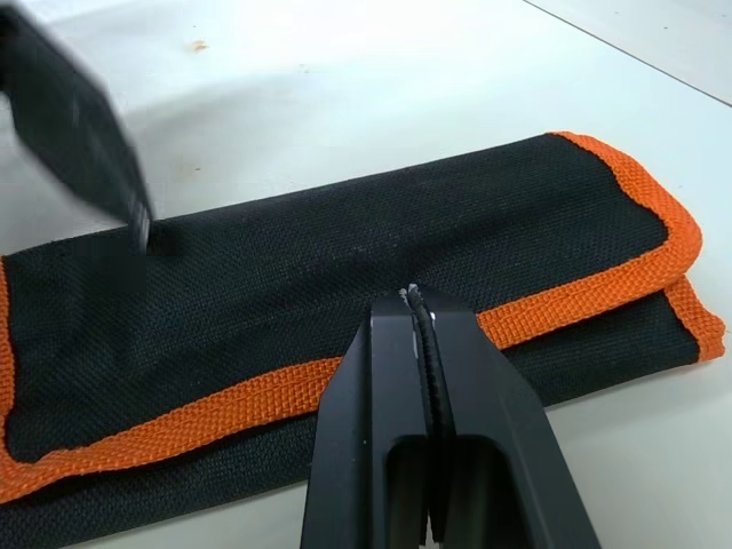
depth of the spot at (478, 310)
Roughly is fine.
104 mm
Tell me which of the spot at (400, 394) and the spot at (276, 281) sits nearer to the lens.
the spot at (400, 394)
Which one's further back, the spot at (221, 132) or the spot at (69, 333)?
the spot at (221, 132)
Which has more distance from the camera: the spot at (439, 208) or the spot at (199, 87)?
the spot at (199, 87)
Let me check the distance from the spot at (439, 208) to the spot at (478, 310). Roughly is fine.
32 mm
